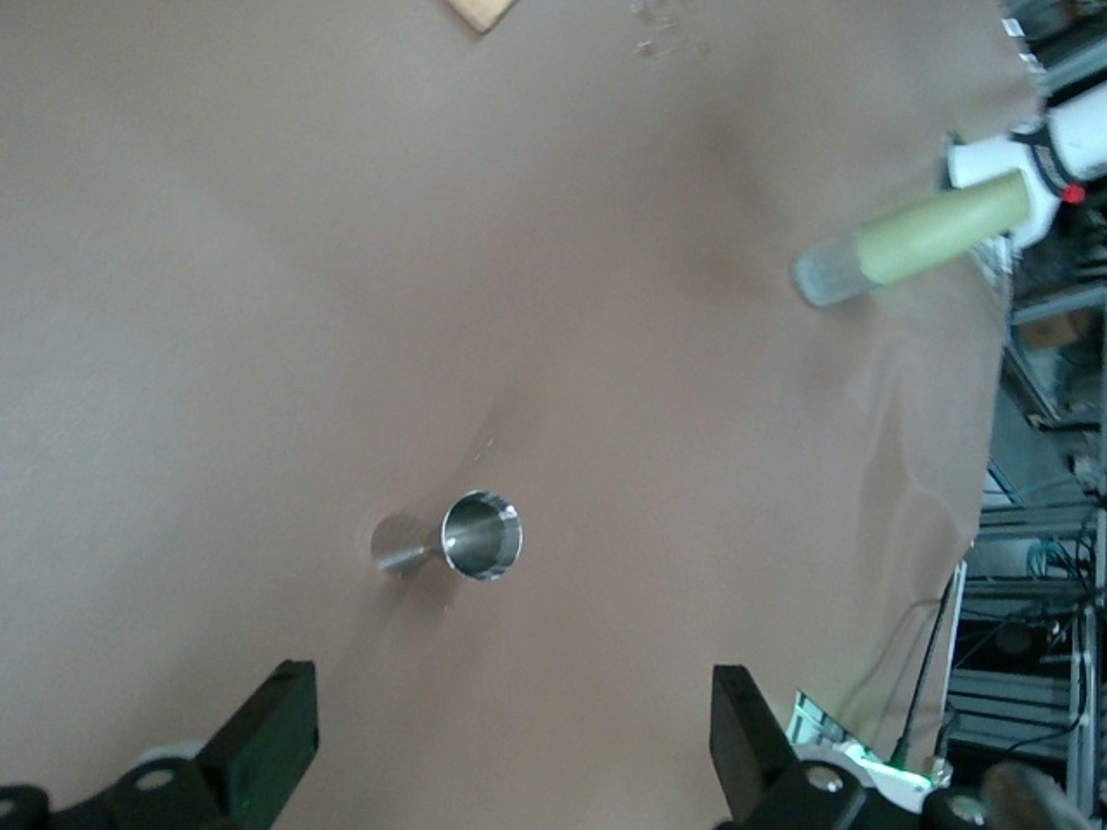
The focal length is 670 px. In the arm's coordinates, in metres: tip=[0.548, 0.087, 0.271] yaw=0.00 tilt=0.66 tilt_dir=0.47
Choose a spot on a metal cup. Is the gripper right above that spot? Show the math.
Metal cup: at (478, 536)
Going straight down, the gripper lands at: (275, 608)
Offset right in the picture ≈ 0.086 m
Offset up in the picture ≈ 0.039 m
Picture right, in the arm's axes = (cos(yaw), sin(yaw)) = (cos(0.00), sin(0.00)) = (1.000, 0.000)
Picture up, in the arm's axes = (-sin(yaw), cos(yaw)) = (0.000, 1.000)
Move = offset right · picture right + offset up · picture up = 0.086 · (1.000, 0.000) + 0.039 · (0.000, 1.000) = (0.086, 0.039) m
New position = tip + move = (0.548, 0.087) + (0.086, 0.039) = (0.634, 0.126) m
Distance to move = √(0.086² + 0.039²) = 0.094 m
Lined up (within 0.02 m)? 0.094 ≥ 0.02, so no
